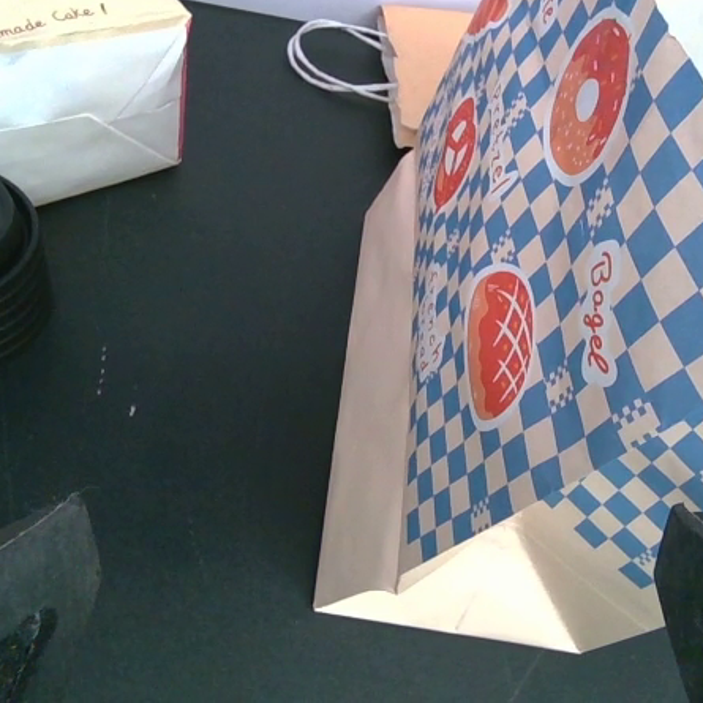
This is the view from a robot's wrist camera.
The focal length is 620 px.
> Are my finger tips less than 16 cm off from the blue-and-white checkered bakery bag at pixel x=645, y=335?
Yep
